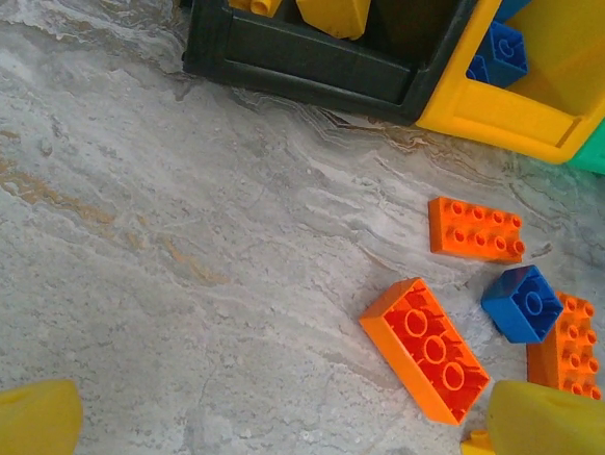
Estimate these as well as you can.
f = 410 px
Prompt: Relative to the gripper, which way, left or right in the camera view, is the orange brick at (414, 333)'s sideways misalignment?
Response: right

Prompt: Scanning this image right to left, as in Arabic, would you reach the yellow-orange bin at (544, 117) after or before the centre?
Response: before

